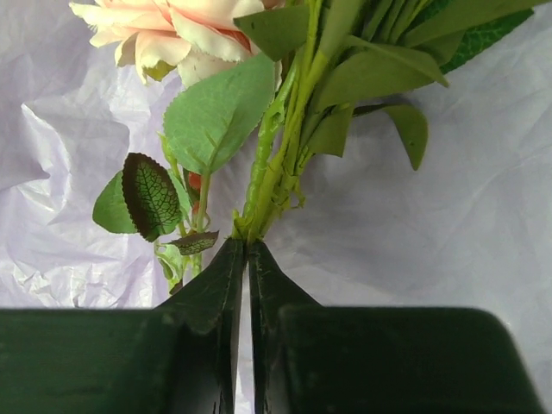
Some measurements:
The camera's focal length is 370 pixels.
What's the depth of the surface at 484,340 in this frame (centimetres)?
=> 3.4 centimetres.
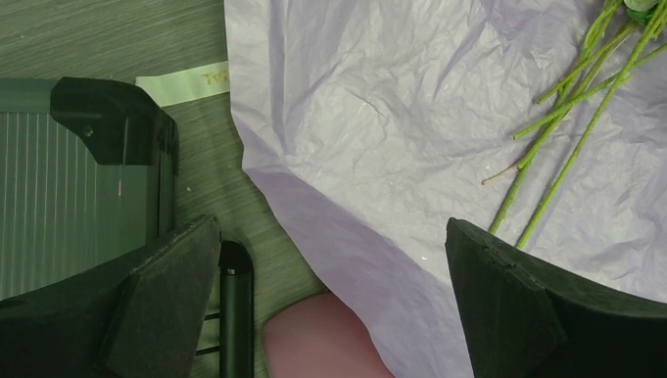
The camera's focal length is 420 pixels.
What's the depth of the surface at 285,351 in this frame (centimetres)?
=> 27.7 centimetres.
